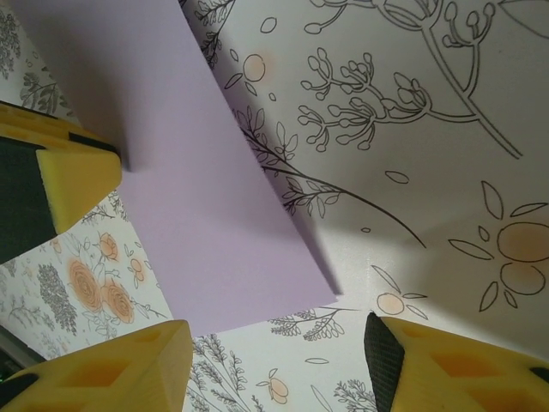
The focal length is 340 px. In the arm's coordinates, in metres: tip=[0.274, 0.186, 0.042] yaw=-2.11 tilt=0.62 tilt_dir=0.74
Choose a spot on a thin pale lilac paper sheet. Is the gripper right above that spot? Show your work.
Thin pale lilac paper sheet: pixel (233, 263)
Going straight down, the gripper lands at: (330, 285)
Gap right in the picture ~ -0.045 m
Gap up in the picture ~ -0.003 m
Picture right, in the arm's axes = (cos(yaw), sin(yaw)) = (cos(-2.11), sin(-2.11)) = (-0.513, -0.858)
Picture up, in the arm's axes = (-sin(yaw), cos(yaw)) = (0.858, -0.513)
Move = gap right * picture right + gap up * picture up = -0.045 * (-0.513, -0.858) + (-0.003) * (0.858, -0.513) = (0.021, 0.040) m
New position = tip + move = (0.274, 0.186) + (0.021, 0.040) = (0.295, 0.226) m
Length of the move = sqrt(0.021**2 + 0.040**2) = 0.045 m
Lined up (within 0.02 m)? 0.045 >= 0.02, so no
